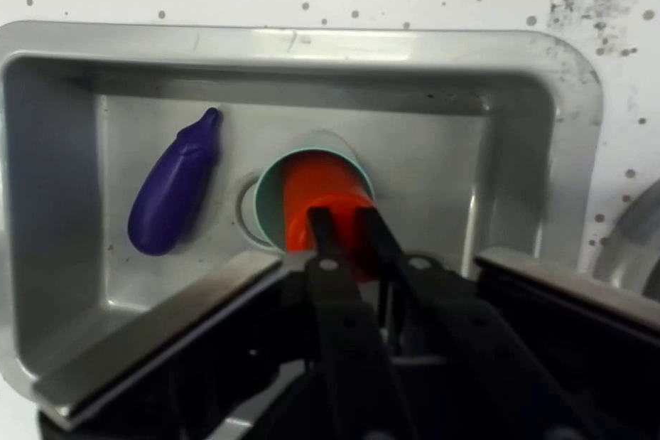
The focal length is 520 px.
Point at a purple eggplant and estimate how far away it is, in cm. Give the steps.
Location: (170, 193)
Edge pixels: (145, 253), (210, 108)
Span in pixels = √((210 - 145)² + (253 - 108)²) = 159 px
True span ≈ 8.7 cm
Distance from the camera = focal length × true span / span in pixels = 520 × 8.7 / 159 = 28.5 cm
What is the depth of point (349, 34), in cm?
18.9
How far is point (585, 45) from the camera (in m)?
0.169
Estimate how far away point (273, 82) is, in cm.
26.9
